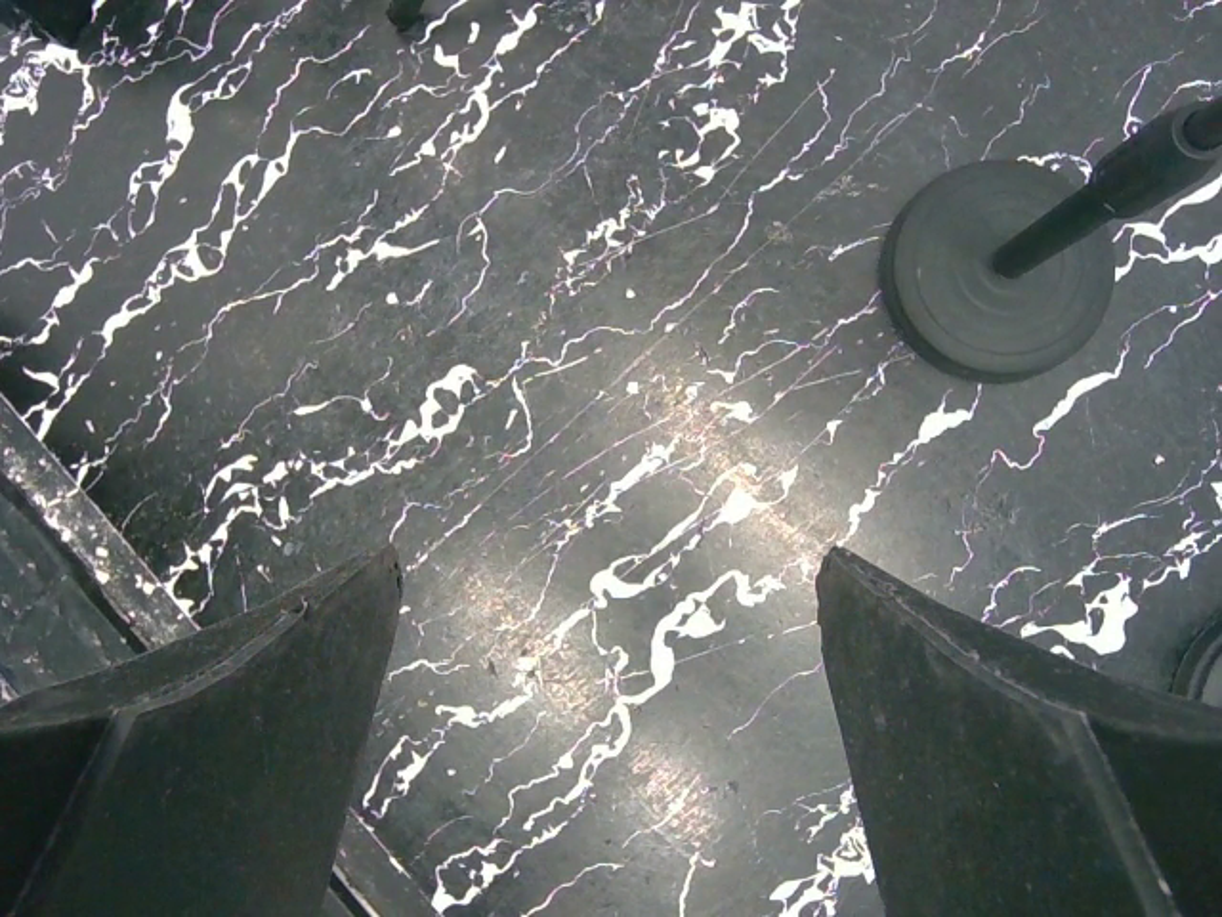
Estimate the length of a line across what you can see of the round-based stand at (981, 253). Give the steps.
Real span: about 10.7 cm
Edge pixels: (931, 182), (1058, 361)
Apparent span = sqrt((1058 - 931)^2 + (361 - 182)^2) = 219 px
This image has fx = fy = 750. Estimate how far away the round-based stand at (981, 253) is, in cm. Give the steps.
Depth = focal length * real span / apparent span = 750 * 10.7 / 219 = 36.6 cm
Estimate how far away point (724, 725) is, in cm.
37.7
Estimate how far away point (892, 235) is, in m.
0.374
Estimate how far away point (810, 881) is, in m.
0.371
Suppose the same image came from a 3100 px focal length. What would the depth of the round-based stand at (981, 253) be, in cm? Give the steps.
Depth = focal length * real span / apparent span = 3100 * 10.7 / 219 = 151.5 cm
